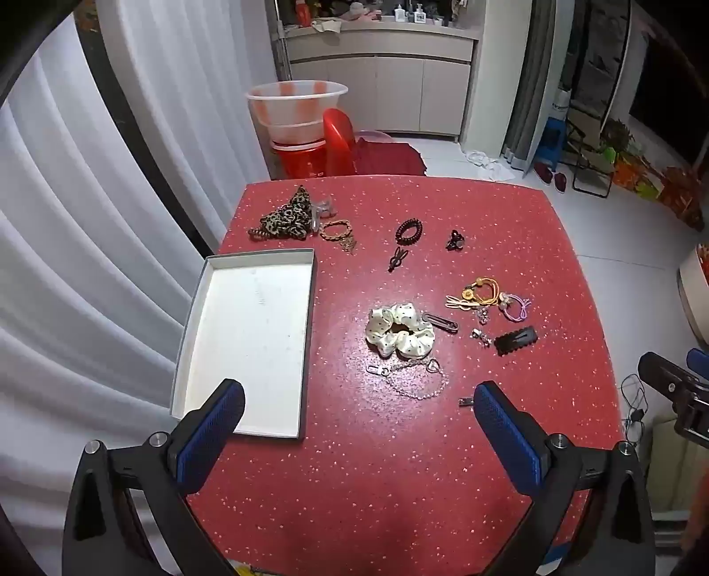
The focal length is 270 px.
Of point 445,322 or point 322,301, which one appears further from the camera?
point 322,301

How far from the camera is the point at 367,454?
12.59 inches

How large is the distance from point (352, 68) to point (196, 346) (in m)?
1.661

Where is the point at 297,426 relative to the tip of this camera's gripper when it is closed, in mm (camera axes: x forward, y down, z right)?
(201, 128, -77)

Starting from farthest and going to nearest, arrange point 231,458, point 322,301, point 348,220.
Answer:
point 348,220 > point 322,301 > point 231,458

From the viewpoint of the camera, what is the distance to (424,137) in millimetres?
1663

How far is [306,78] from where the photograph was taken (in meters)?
1.220

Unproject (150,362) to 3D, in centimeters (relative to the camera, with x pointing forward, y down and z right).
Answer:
(45.9, 12.6, -44.1)

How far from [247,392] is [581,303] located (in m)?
0.607

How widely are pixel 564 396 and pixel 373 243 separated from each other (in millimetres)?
425

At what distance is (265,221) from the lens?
49.2 cm

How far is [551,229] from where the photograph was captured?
0.487m

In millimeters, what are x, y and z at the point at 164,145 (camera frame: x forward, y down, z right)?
(460, -381, -462)

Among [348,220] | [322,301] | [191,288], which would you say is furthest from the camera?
[191,288]

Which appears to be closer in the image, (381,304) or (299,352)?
(299,352)

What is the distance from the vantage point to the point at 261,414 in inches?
13.72

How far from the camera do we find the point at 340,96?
0.940 metres

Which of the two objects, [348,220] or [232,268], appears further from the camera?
[348,220]

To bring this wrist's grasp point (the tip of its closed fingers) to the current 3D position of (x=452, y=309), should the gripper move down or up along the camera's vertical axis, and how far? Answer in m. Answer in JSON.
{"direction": "up", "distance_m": 0.026}

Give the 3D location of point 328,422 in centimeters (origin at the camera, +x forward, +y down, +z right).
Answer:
(34.3, 15.9, -3.7)

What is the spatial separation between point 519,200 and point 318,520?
28.71 inches

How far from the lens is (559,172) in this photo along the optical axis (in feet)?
4.884

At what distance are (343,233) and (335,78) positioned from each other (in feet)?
4.708

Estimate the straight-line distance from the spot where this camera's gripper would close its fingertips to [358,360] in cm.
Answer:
25.7

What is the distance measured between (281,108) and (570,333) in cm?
118.9

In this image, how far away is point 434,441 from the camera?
0.321 m

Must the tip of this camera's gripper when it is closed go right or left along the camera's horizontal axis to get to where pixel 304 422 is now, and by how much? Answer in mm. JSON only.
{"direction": "left", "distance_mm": 69}
